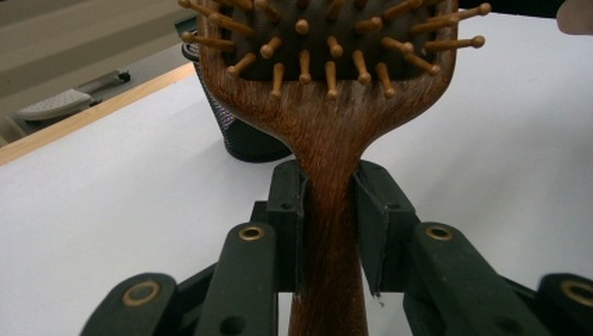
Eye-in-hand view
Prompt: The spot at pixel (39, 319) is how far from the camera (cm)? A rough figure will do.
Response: Around 18 centimetres.

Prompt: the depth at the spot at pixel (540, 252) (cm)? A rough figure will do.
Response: It's roughly 17 centimetres from the lens.

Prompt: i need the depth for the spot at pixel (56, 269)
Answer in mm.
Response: Its depth is about 210 millimetres.

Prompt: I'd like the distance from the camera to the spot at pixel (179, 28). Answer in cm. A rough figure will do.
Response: The depth is 136 centimetres.

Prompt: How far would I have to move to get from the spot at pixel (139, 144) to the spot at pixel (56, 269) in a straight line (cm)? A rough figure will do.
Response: Around 14 centimetres.

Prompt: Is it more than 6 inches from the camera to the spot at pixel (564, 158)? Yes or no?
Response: yes

